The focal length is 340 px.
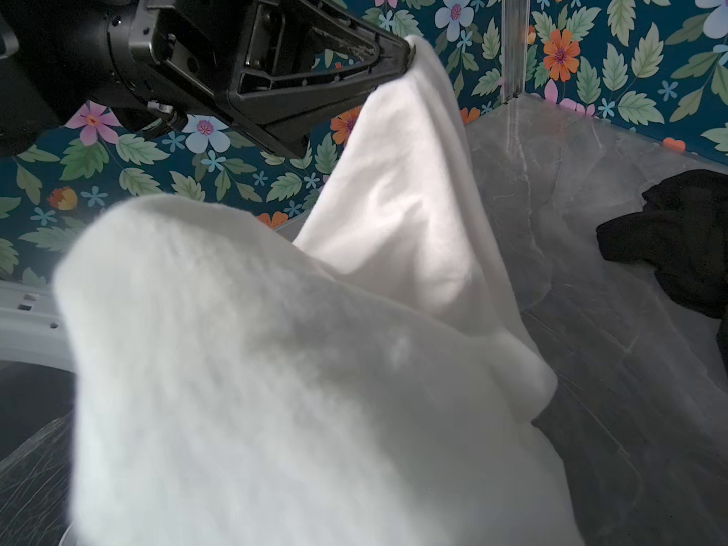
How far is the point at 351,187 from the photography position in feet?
0.509

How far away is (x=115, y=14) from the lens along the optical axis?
0.519 ft

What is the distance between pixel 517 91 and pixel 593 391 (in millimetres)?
637

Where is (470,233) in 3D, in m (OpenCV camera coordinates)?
(0.046, -0.016, 0.144)

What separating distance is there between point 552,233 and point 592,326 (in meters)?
0.141

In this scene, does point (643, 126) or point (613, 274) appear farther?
point (643, 126)

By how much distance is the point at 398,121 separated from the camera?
15.4cm

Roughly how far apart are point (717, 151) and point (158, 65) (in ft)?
2.255

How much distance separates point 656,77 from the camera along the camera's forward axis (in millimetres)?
488

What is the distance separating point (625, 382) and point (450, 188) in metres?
0.311

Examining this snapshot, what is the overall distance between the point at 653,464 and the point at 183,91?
0.419 meters

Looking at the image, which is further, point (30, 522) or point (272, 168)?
point (272, 168)

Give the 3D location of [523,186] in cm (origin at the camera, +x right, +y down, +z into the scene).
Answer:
(25.6, -13.0, 52.6)

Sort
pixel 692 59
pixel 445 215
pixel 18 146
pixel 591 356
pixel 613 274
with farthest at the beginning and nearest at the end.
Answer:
pixel 692 59, pixel 613 274, pixel 591 356, pixel 18 146, pixel 445 215

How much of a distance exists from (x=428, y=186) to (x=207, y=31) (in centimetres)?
12.1

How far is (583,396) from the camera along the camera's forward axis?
0.327 meters

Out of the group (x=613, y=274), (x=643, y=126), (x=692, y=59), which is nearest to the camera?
(x=613, y=274)

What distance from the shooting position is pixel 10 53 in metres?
0.164

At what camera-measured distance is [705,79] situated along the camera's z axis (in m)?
0.436

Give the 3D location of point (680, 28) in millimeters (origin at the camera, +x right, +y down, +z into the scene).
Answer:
(439, -319, 433)

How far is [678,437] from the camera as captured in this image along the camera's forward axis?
11.32 inches

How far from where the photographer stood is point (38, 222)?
0.541 metres

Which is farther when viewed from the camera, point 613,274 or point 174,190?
point 174,190
